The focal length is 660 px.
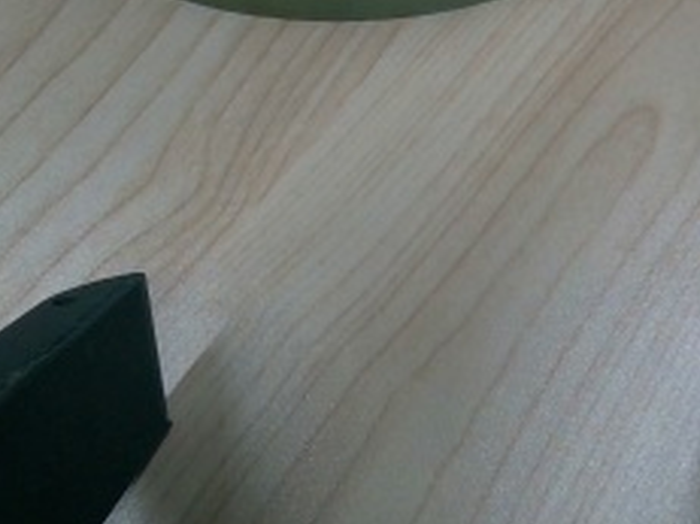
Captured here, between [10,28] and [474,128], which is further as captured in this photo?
[10,28]

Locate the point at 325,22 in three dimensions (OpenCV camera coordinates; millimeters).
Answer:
(-4, -47, 132)

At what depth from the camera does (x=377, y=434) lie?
94 millimetres

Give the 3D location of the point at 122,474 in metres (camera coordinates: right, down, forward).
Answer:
(-0.026, 0.025, 0.078)

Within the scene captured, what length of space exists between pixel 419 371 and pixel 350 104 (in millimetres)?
52

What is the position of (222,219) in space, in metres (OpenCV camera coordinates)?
(-0.021, -0.007, 0.113)

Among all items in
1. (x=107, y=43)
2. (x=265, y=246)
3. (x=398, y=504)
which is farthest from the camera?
(x=107, y=43)

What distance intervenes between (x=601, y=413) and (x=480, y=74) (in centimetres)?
6.6

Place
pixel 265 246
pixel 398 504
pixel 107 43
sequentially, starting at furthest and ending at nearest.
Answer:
pixel 107 43 → pixel 265 246 → pixel 398 504

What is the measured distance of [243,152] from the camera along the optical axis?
11.9 cm

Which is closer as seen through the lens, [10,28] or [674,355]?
[674,355]

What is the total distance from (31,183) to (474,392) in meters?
0.08

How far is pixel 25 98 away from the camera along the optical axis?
0.424 ft

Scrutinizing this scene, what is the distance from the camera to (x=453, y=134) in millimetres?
117

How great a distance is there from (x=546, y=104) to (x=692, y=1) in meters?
0.04

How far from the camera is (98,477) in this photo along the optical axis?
7.4 cm

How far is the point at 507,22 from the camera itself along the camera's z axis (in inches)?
5.03

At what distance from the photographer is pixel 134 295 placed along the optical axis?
8.1 cm

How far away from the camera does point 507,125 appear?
117 millimetres

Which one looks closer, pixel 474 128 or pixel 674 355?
pixel 674 355

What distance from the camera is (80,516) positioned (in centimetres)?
7.1

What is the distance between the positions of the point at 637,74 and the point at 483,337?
0.201ft

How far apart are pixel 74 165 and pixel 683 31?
0.12 metres
